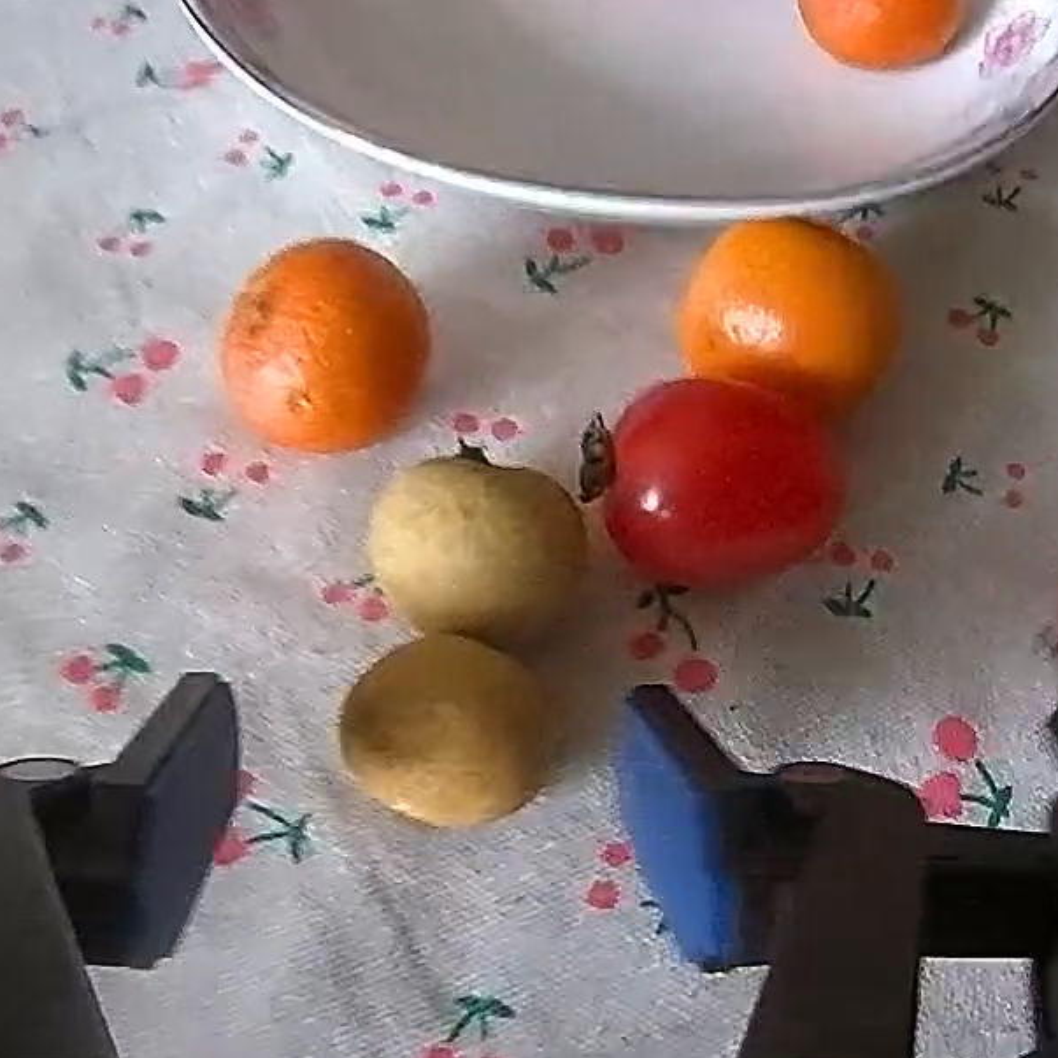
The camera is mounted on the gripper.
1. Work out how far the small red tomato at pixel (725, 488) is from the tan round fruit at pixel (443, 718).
~4.9 centimetres
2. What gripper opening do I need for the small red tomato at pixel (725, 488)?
~3.3 centimetres
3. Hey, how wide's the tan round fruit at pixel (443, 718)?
~2.6 centimetres
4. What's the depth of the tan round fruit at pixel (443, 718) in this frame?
~15.7 centimetres
